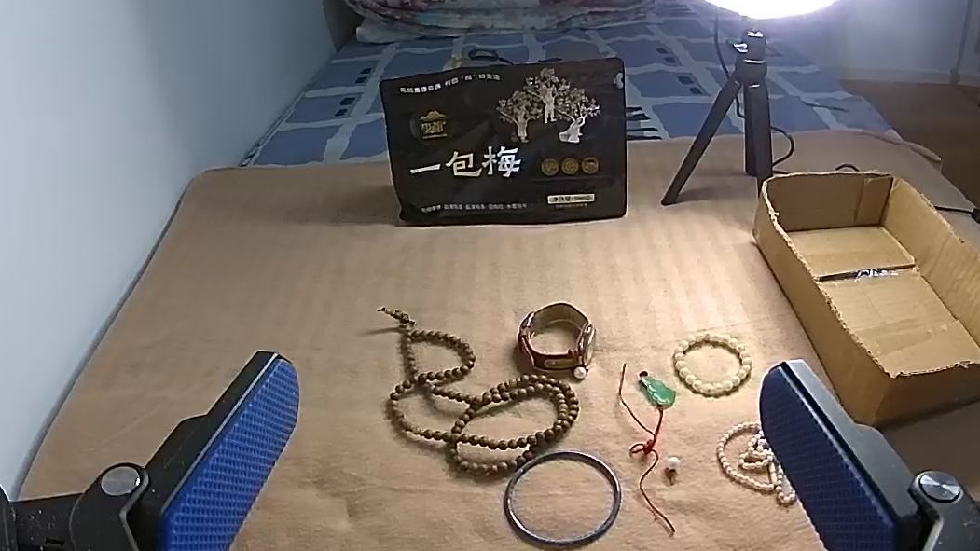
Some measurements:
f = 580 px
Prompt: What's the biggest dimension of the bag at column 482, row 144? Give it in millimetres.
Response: 234 millimetres

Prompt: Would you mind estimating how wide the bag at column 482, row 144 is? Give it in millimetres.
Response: 159 millimetres

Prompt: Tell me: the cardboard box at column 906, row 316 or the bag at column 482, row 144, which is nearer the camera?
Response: the cardboard box

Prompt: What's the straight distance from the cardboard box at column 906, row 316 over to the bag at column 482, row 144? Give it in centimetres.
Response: 43.6 centimetres

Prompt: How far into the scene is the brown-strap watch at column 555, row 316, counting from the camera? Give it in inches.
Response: 18.0 inches

